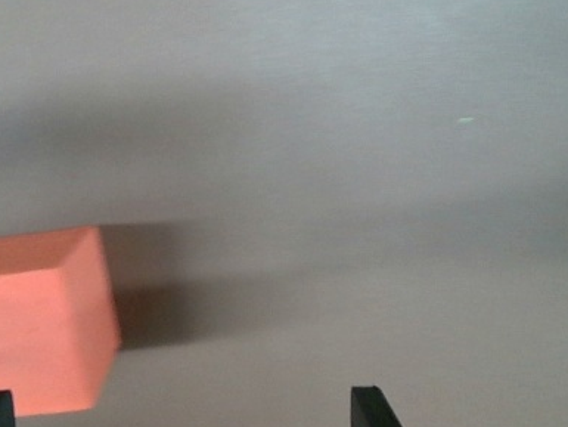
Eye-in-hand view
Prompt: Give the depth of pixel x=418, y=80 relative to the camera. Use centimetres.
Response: 26.0 cm

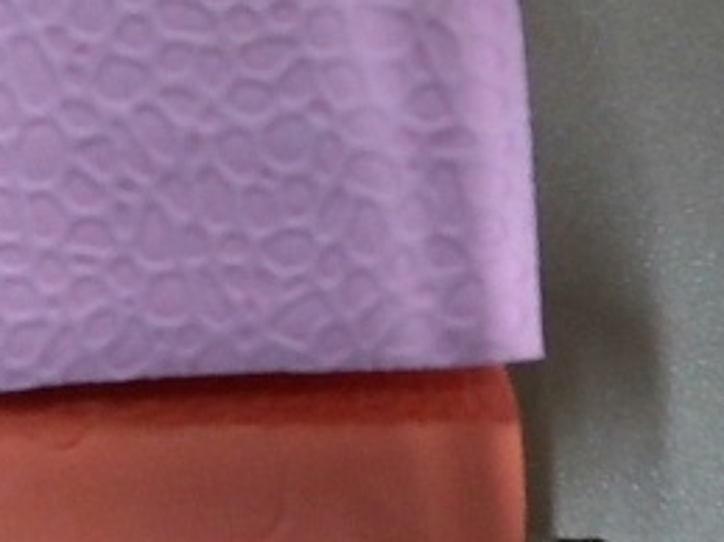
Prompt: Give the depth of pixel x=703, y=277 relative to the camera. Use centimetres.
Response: 16.2 cm

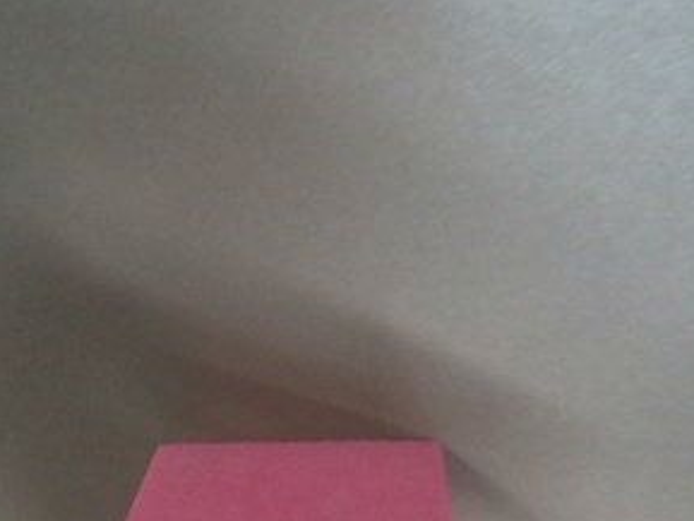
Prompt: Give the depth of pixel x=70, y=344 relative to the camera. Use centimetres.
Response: 18.7 cm

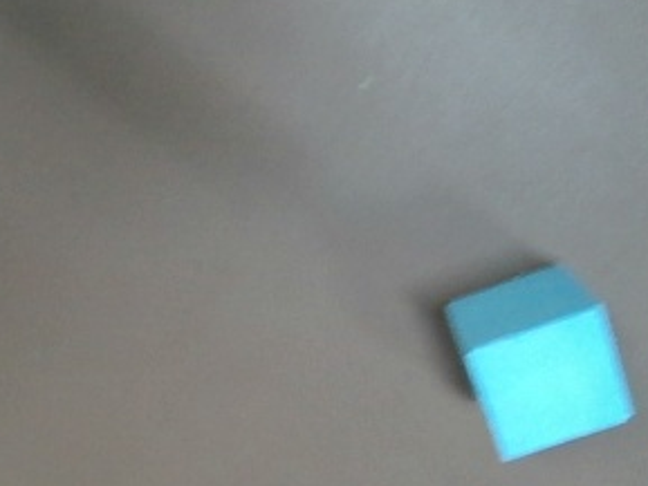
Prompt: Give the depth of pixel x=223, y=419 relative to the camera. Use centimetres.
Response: 45.8 cm

